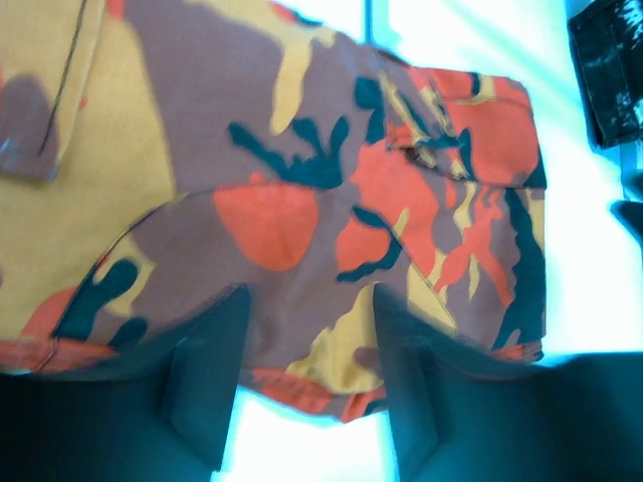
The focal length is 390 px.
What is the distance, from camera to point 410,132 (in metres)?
0.28

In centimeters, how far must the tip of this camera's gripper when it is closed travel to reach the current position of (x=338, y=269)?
9.2

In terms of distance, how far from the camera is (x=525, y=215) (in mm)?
349

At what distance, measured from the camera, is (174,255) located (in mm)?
193

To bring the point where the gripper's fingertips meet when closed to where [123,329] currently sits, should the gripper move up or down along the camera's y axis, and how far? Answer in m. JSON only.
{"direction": "down", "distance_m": 0.022}

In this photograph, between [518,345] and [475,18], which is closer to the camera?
[518,345]

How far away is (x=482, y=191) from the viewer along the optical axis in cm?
33.5

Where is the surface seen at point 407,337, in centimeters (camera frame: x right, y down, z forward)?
(1.9, 2.1, 8.9)

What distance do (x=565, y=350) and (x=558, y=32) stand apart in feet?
1.34

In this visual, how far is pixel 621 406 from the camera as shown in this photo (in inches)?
1.20

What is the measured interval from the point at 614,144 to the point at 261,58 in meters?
0.52

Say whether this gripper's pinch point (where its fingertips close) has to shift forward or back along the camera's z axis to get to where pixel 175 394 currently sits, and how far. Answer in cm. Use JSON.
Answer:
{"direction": "back", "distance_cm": 7.6}

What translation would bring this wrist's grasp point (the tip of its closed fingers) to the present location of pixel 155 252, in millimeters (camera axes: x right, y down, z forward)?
(-75, -13, 38)

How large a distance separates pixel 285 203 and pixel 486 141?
214 mm

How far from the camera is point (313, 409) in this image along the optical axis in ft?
0.79

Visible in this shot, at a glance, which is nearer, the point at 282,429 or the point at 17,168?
the point at 17,168

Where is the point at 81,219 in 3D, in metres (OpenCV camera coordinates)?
(-0.106, -0.012, 0.170)

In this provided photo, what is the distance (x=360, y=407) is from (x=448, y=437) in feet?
0.67

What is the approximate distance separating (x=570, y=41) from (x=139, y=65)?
0.59 m

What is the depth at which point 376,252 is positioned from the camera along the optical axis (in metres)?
0.26

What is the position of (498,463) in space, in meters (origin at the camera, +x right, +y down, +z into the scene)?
(0.022, 0.027, 0.049)

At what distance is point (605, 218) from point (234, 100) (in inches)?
21.81

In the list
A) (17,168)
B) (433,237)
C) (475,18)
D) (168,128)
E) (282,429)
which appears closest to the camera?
(17,168)

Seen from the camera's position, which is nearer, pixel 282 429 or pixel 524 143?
pixel 282 429

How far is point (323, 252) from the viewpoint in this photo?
9.21 inches

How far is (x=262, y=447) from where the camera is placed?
0.22 m

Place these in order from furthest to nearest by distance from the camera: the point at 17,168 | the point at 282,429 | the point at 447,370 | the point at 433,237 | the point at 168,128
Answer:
the point at 433,237
the point at 282,429
the point at 168,128
the point at 17,168
the point at 447,370
